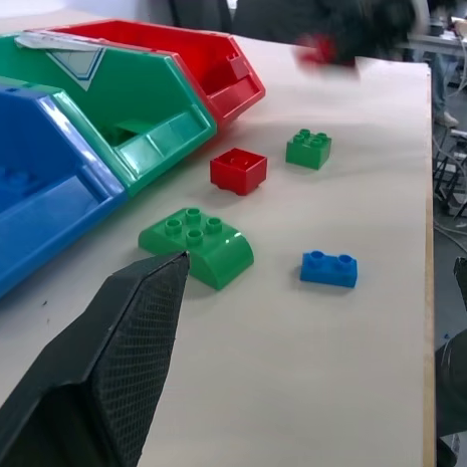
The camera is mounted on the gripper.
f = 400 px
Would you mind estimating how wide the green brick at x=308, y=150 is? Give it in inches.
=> 1.5 in
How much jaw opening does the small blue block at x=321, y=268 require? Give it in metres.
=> 0.016 m
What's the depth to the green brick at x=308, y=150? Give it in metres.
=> 0.341 m
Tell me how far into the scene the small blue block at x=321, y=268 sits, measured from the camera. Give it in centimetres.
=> 22.4 cm
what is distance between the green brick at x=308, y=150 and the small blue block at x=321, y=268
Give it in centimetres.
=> 15.1 cm
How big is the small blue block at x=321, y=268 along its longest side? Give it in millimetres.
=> 30 mm
